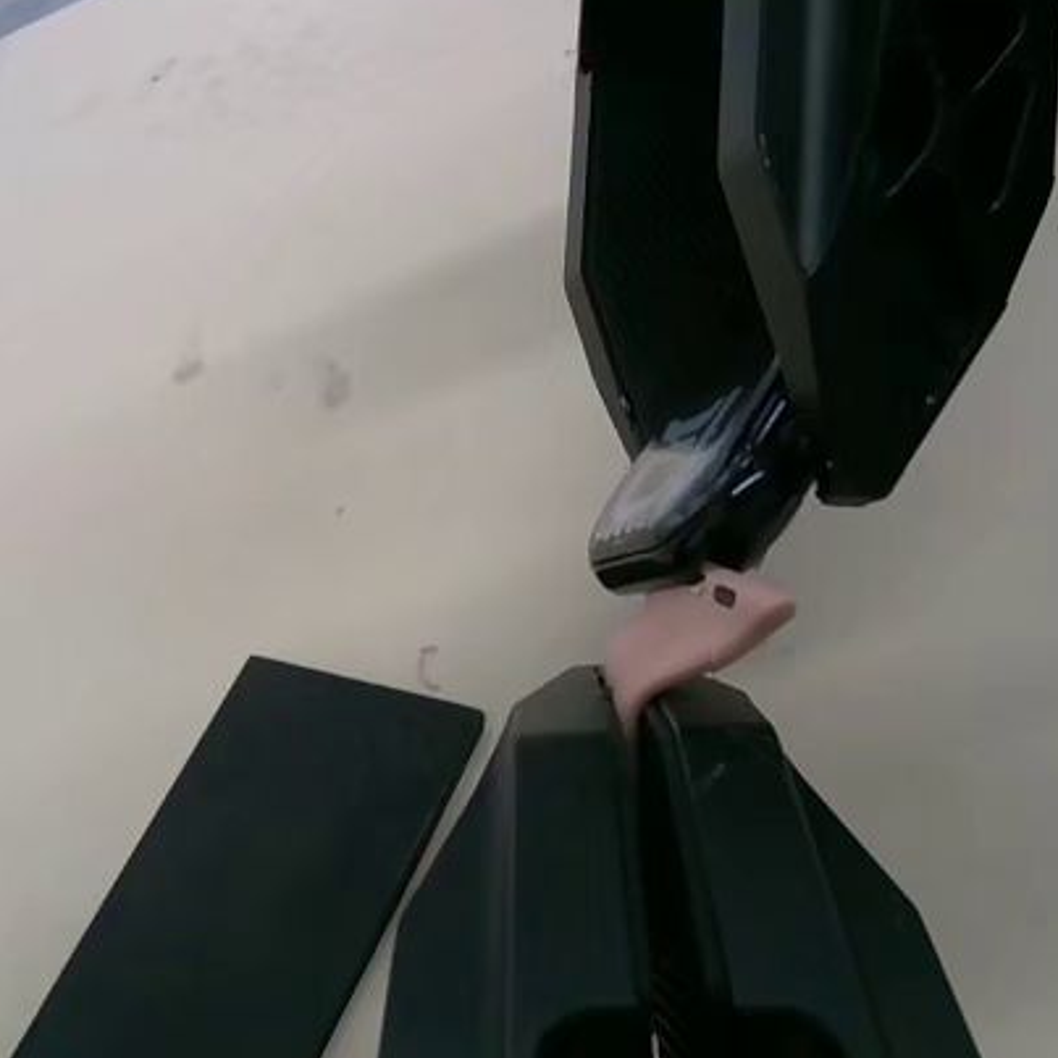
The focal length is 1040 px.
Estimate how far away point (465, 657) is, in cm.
19.6
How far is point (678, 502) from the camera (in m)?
0.095
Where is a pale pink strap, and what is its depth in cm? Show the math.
Location: (697, 628)
Endpoints: (609, 684), (762, 582)
Size in pixels = √((762 − 609)² + (684 − 582)²) = 184 px
Actual size ≈ 1.6 cm
Distance = focal length × actual size ÷ size in pixels = 1040 × 1.6 ÷ 184 = 9.0 cm
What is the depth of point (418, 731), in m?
0.189
